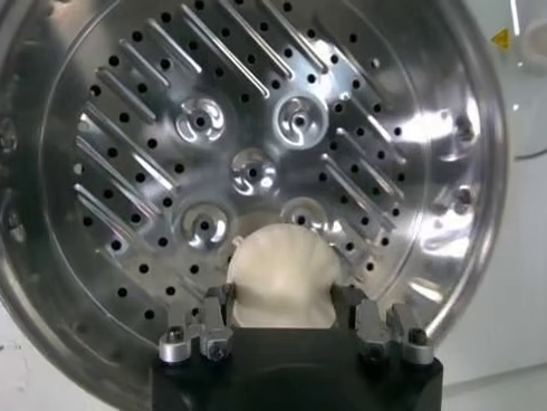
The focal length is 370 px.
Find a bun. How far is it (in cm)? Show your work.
Pixel: (281, 276)
Edge pixels: (228, 275), (339, 275)
Span in pixels = 339 - 228 = 111 px
Physical span ≈ 7.3 cm
Distance from the camera = focal length * physical span / span in pixels = 370 * 7.3 / 111 = 24.3 cm
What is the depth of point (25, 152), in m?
0.211
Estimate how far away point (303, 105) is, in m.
0.270
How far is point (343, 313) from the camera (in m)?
0.208
